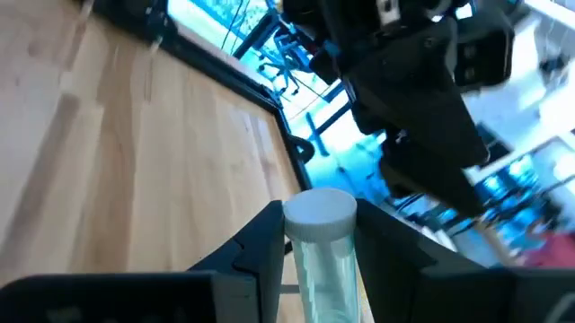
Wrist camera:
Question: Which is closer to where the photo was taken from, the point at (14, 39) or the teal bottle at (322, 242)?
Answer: It looks like the teal bottle at (322, 242) is nearer.

